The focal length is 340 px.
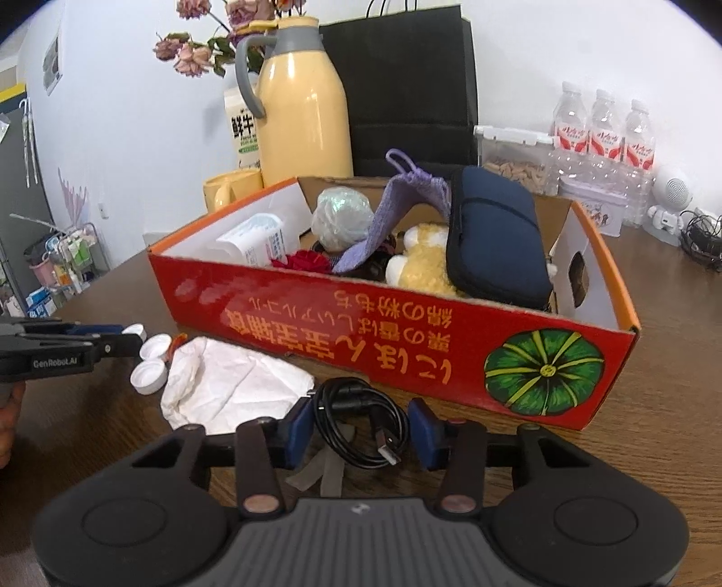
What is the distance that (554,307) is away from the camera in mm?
244

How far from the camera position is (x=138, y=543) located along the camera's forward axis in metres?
0.037

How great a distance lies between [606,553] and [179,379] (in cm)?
22.1

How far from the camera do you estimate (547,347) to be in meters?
0.132

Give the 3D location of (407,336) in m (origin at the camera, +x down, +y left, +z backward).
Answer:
(0.005, -0.022, -0.163)

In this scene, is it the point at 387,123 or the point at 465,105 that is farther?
the point at 387,123

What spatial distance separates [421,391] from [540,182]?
38.6 centimetres

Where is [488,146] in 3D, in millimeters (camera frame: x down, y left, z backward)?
(-256, -180, -405)

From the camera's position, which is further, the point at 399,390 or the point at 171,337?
the point at 171,337

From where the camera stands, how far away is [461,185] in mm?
229

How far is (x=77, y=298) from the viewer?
357mm

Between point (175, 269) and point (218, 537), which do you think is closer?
point (218, 537)

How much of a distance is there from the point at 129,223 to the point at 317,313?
1438 millimetres

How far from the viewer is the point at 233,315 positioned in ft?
0.716

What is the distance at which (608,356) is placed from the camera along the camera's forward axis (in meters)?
0.119

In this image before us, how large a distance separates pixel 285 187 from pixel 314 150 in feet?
0.291

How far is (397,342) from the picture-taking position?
0.169 m
